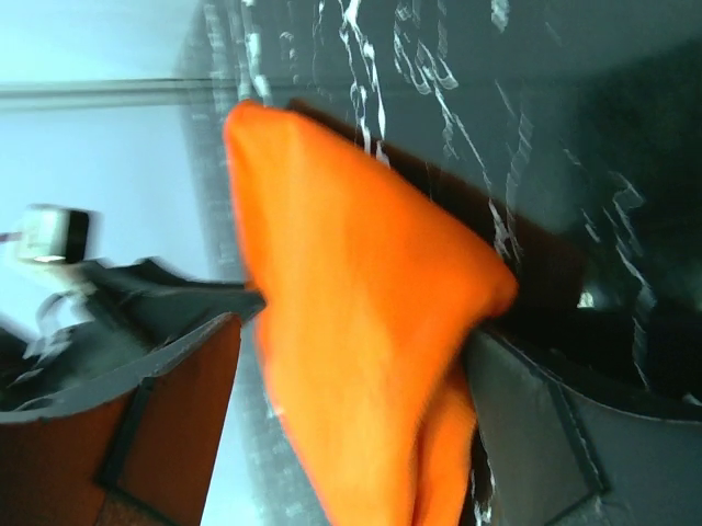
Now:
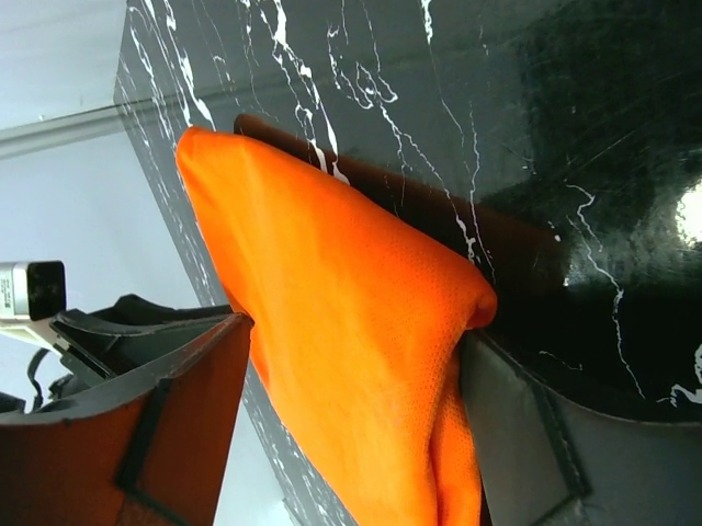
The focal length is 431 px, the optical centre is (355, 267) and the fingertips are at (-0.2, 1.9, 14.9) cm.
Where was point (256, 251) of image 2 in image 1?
[280, 224]
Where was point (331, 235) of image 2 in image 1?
[361, 212]
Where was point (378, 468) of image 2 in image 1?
[361, 450]
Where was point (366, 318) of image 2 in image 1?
[380, 299]
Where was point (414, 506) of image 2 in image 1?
[390, 495]
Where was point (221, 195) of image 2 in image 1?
[257, 166]
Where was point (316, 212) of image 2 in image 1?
[350, 189]
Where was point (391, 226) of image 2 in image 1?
[423, 205]
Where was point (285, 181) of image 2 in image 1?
[326, 157]
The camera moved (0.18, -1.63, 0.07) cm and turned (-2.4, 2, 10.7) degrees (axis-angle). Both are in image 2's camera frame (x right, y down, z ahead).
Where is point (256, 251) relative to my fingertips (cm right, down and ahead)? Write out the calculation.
Same point in image 1: (280, 224)
Lens distortion: small
Corrected for the turn = (280, 224) rotated by (2.4, -2, -10.7) degrees = (256, 222)
Shift in y = 222 - 251 = -29 px
Pixels from centre = 222 - 267 = -45 px
Depth = (focal length * move down - pixels from centre * move ahead) / shift = (431 * (-1.63) - (-45) * 0.07) / (-29) = (-702.53 - (-3.15)) / (-29) = -699.38 / (-29) = 24.1 cm
Right of the camera = (x - centre x) * depth / focal length = (256 - 355) * 24.1 / 431 = -5.5 cm
Down from the camera = (y - centre y) * depth / focal length = (251 - 267) * 24.1 / 431 = -0.9 cm
Offset = (right, down, depth) - fingertips = (-5.5, -0.9, 24.1) - (-0.2, 1.9, 14.9) = (-5.3, -2.8, 9.2) cm
Between the fingers? no
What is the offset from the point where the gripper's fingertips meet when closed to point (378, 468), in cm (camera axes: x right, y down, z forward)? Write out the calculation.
Same point in image 1: (361, 450)
Lens distortion: small
Corrected for the turn = (361, 450) rotated by (2.4, -2, -10.7) degrees = (378, 426)
Shift in y = 426 - 468 = -42 px
Pixels from centre = 426 - 267 = 159 px
Depth = (focal length * move down - pixels from centre * move ahead) / shift = (431 * (-1.63) - 159 * 0.07) / (-42) = (-702.53 - 11.13) / (-42) = -713.66 / (-42) = 17.0 cm
Right of the camera = (x - centre x) * depth / focal length = (378 - 355) * 17.0 / 431 = 0.9 cm
Down from the camera = (y - centre y) * depth / focal length = (468 - 267) * 17.0 / 431 = 7.9 cm
Offset = (right, down, depth) - fingertips = (0.9, 7.9, 17.0) - (-0.2, 1.9, 14.9) = (1.1, 6.0, 2.1) cm
Between the fingers? no
